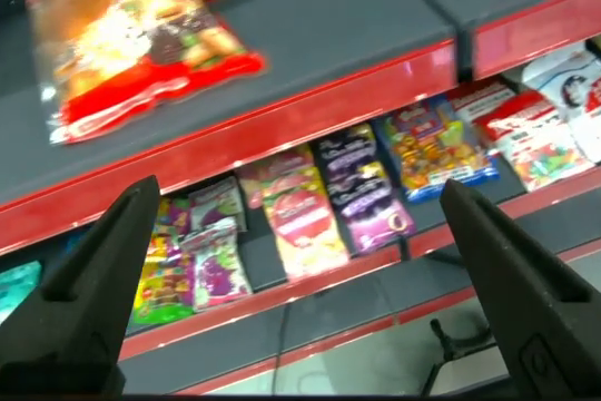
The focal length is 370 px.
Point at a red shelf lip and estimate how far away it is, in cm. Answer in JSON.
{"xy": [351, 99], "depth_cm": 28.9}
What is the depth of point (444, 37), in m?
0.281
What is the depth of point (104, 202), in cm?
29.9
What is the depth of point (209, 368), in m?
0.950
